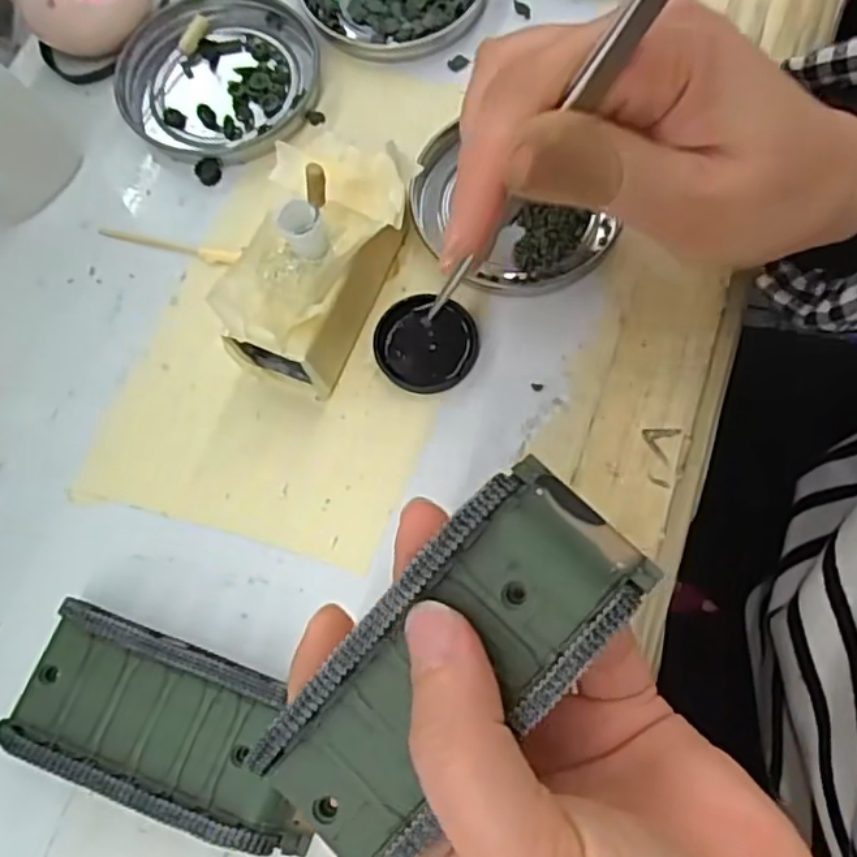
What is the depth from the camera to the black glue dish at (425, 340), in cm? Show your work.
Opposite edges: (372, 344), (479, 344)
Actual span across the line of sight ≈ 3.8 cm
Span in the image = 479 - 372 = 107 px
Focal length ≈ 730 px
Distance from the camera = focal length × actual span / span in the image = 730 × 3.8 / 107 = 25.9 cm
